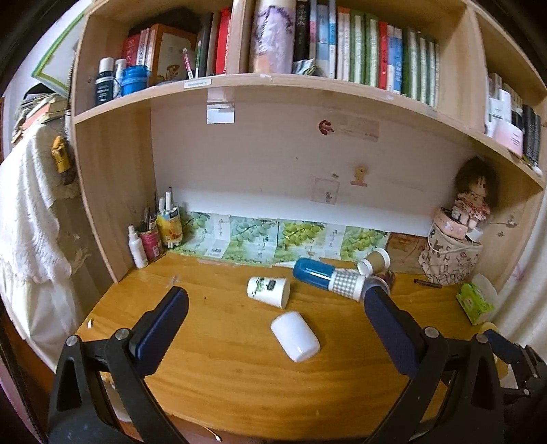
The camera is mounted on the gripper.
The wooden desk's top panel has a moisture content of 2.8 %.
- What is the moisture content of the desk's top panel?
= 2.8 %
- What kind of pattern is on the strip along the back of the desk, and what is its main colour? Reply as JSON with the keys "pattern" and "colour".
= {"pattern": "leafy", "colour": "green"}
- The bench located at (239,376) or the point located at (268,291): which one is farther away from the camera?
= point located at (268,291)
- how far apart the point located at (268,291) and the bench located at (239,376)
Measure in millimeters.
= 199
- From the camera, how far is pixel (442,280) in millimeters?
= 512
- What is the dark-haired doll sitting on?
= A round patterned container
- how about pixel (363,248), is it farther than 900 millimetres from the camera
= No
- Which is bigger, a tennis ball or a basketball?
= A basketball is bigger than a tennis ball.
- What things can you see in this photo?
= There is a wooden desk with shelves, a row of books, a doll, some bottles, a few white and blue objects on the desktop, and black gripper fingers.
